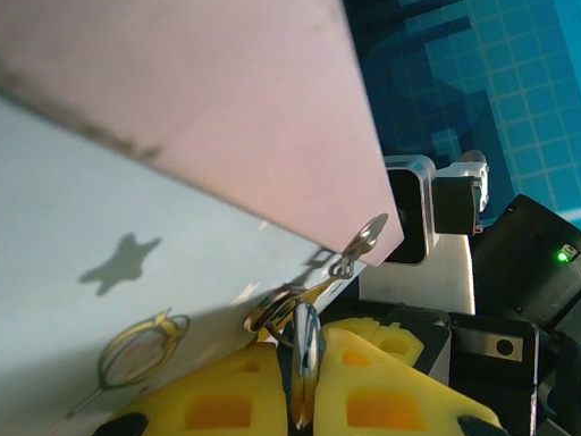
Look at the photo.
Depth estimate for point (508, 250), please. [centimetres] 23.3 centimetres from the camera.
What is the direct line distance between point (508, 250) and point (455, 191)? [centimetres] Close to 8.2 centimetres.
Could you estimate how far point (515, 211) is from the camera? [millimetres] Point (515, 211) sits about 236 millimetres away.
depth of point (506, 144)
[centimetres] The camera is 59.4 centimetres from point (506, 144).
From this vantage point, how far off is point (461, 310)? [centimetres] Maybe 19.1 centimetres.
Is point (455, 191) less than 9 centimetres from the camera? nope
